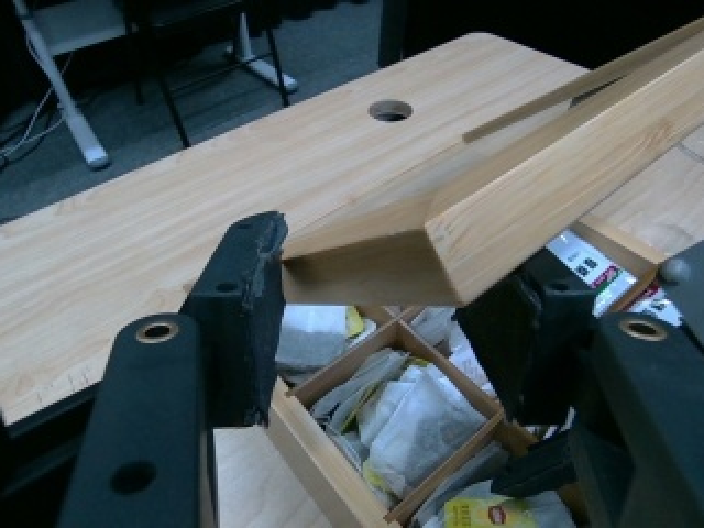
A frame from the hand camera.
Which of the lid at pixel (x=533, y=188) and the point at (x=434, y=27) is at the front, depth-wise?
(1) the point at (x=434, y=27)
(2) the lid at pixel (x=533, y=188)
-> 2
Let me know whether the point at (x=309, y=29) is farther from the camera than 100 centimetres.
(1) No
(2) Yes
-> 2
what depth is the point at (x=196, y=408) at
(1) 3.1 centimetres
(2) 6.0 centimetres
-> 2
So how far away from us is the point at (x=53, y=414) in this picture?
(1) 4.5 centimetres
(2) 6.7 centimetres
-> 2
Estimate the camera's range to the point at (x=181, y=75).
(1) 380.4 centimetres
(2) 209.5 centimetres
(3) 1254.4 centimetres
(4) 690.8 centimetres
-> 2
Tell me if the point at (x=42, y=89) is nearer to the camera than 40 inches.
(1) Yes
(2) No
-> 2
